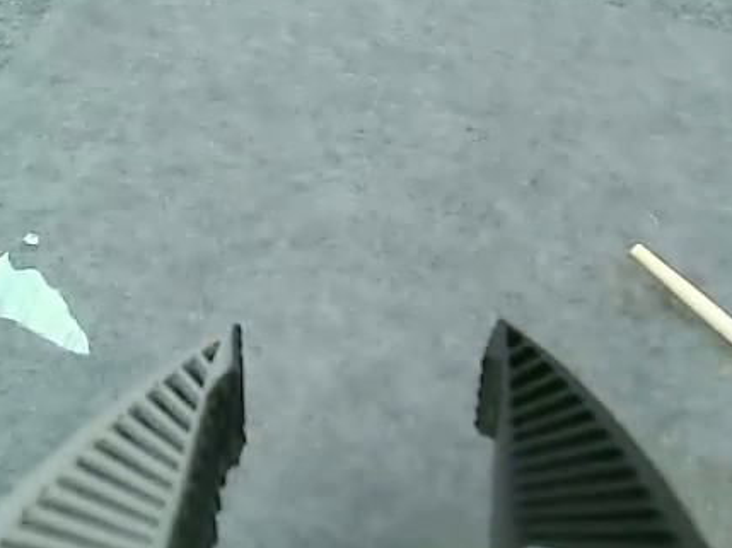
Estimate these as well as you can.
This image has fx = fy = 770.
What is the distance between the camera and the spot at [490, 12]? 32.7 centimetres
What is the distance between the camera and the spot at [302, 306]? 23.2 centimetres
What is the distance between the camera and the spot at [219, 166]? 25.7 centimetres
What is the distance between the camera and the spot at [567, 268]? 25.5 centimetres
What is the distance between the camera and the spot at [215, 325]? 22.4 centimetres
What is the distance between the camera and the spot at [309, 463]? 20.6 centimetres
